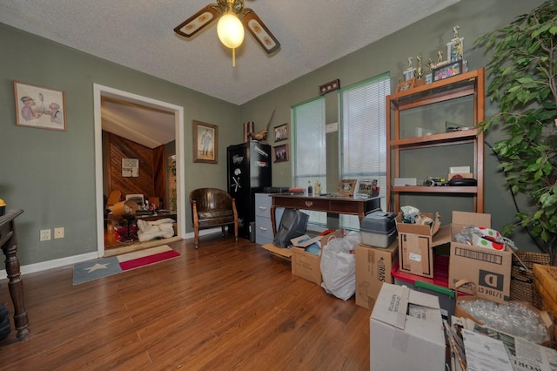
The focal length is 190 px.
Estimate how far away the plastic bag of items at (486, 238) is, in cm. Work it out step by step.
Opposite edges: (454, 236), (517, 247)
Real size: about 40.4 cm
Apparent size = sqrt((517 - 454)^2 + (247 - 236)^2) = 64 px
Distance from the camera = focal length * real size / apparent size = 190 * 40.4 / 64 = 119.9 cm
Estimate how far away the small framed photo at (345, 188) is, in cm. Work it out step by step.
Opposite edges: (337, 187), (355, 187)
Real size: about 22.0 cm
Apparent size = 355 - 337 = 18 px
Distance from the camera = focal length * real size / apparent size = 190 * 22.0 / 18 = 232.2 cm
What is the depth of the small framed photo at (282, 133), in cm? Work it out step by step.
Opposite edges: (281, 124), (281, 141)
Real size: about 29.3 cm
Apparent size = 141 - 124 = 17 px
Distance from the camera = focal length * real size / apparent size = 190 * 29.3 / 17 = 327.5 cm
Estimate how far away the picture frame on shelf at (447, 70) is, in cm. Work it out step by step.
Opposite edges: (431, 74), (462, 65)
Real size: about 28.1 cm
Apparent size = sqrt((462 - 431)^2 + (74 - 65)^2) = 32 px
Distance from the camera = focal length * real size / apparent size = 190 * 28.1 / 32 = 166.8 cm
